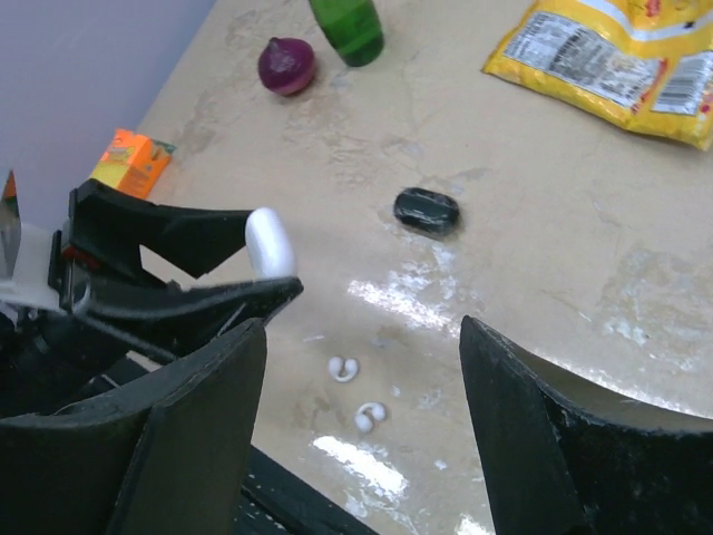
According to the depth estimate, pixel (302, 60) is 53.7 centimetres from the camera.
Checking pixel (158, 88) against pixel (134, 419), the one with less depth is pixel (134, 419).
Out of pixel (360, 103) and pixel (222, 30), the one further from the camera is pixel (222, 30).
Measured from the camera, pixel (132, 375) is 51.4 centimetres away.
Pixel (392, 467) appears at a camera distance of 36.4 centimetres.
